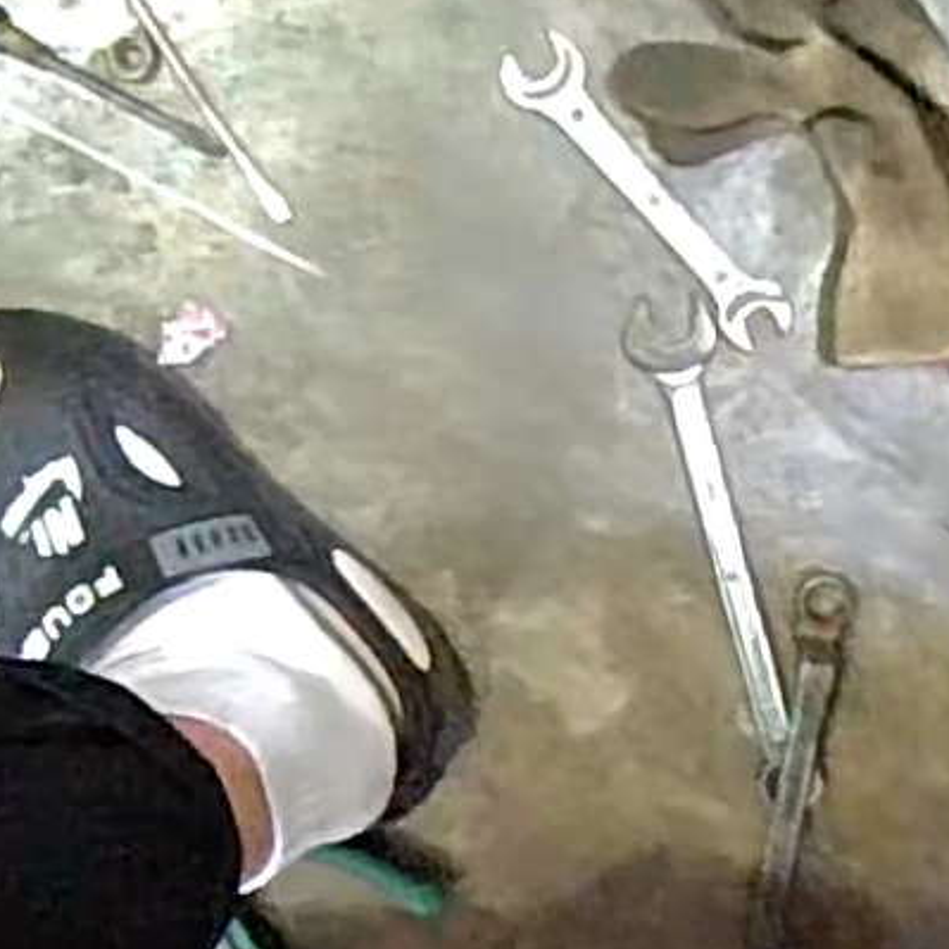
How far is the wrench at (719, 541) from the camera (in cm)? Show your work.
Edge pixels: (637, 303), (784, 759)
True size parallel to the image plane: about 19.2 cm
Size in the image = sqrt((784 - 637)^2 + (759 - 303)^2) = 479 px
Focal length: about 1600 px
Depth = focal length * true size / size in the image = 1600 * 19.2 / 479 = 64.1 cm
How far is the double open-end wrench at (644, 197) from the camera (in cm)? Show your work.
Edge pixels: (500, 60), (754, 341)
True size parallel to the image plane: about 14.8 cm
Size in the image = sqrt((754 - 500)^2 + (341 - 60)^2) = 379 px
Depth = focal length * true size / size in the image = 1600 * 14.8 / 379 = 62.5 cm
